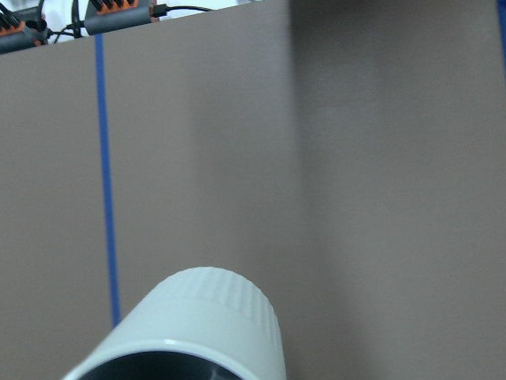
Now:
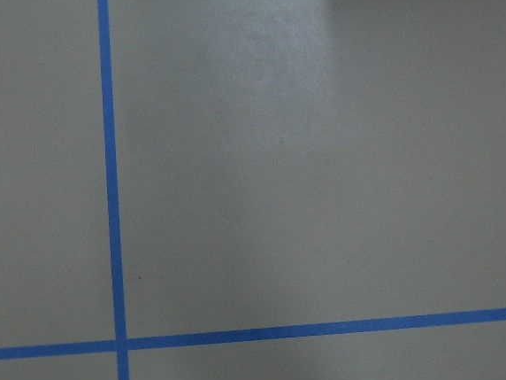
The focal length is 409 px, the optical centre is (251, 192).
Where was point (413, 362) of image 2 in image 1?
out of view
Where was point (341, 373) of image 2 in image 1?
out of view
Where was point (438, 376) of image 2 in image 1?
out of view
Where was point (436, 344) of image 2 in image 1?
out of view
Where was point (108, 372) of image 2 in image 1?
out of view
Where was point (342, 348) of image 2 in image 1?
out of view
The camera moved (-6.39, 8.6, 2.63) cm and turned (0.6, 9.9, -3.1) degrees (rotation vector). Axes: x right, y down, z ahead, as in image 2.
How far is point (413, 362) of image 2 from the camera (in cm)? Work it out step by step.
Match in image 1: out of view, so can't triangulate
Estimated depth: about 34.6 cm
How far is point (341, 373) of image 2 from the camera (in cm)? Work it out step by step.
Match in image 1: out of view, so can't triangulate
Estimated depth: about 34.9 cm
